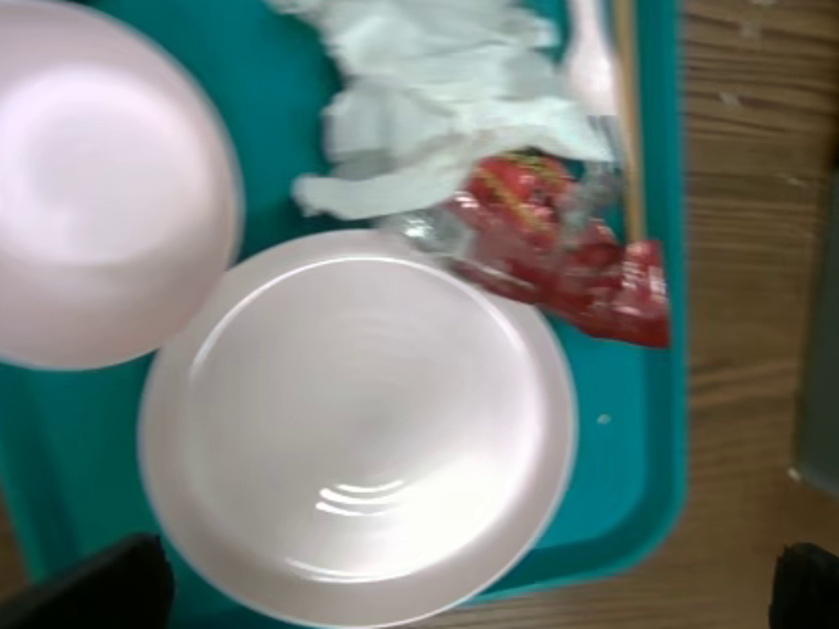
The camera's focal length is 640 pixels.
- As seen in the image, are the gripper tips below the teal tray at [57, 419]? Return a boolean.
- True.
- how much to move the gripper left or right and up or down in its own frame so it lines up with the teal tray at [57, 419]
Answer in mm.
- To line the gripper up with the teal tray at [57, 419] in its own frame, it should move 179 millimeters to the left and 76 millimeters down.
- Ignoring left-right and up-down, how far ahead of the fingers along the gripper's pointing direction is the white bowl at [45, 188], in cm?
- To be level with the white bowl at [45, 188], the gripper must still advance 17.6 centimeters.
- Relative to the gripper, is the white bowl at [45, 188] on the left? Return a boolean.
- True
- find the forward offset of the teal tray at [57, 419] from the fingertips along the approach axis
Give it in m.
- Ignoring sideways offset, the teal tray at [57, 419] is ahead of the fingertips along the gripper's axis by 0.158 meters.
